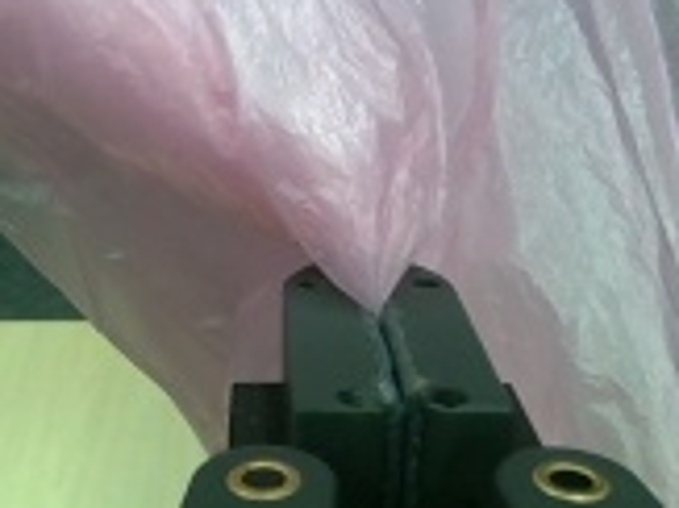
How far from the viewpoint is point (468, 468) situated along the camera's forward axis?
84mm

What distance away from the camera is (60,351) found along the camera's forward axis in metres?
0.603

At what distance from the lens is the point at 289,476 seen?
2.91 inches

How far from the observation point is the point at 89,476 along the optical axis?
0.533 metres

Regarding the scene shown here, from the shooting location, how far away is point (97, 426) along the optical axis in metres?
0.557

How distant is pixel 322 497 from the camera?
0.230 feet

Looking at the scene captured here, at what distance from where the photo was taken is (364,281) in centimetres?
12.0

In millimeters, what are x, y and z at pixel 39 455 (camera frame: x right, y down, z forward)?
(-186, 125, 545)

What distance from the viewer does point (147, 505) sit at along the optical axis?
0.516 metres
